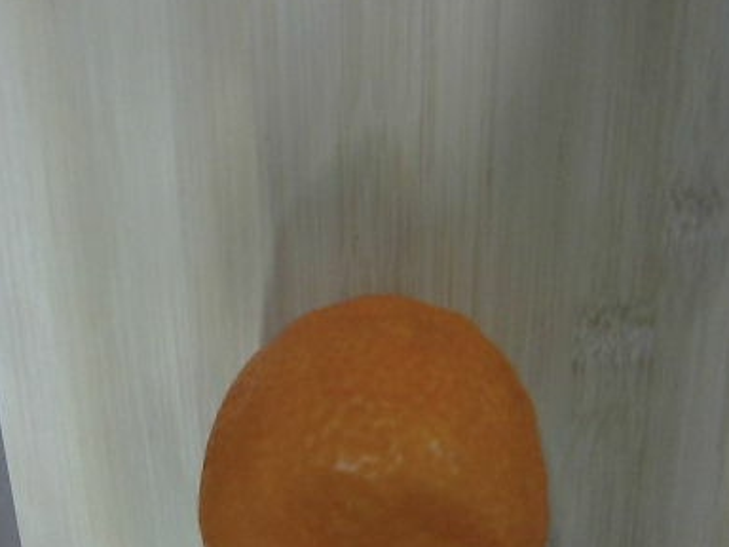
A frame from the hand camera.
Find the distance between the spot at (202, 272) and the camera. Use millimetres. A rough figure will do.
176 mm
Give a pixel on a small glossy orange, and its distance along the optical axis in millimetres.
(374, 483), 130 mm
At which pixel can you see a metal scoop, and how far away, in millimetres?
No metal scoop visible
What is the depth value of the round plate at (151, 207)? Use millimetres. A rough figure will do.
No round plate in view
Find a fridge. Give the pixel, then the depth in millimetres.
Fridge not found
